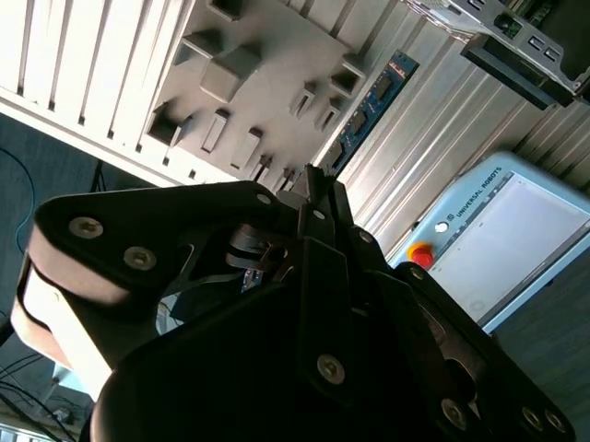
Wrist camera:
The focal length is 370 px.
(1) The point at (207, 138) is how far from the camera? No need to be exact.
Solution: 468 millimetres
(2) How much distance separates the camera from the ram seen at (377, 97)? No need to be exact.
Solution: 154 millimetres
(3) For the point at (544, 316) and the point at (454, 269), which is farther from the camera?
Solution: The point at (544, 316)
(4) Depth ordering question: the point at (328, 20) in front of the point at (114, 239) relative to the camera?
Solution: No
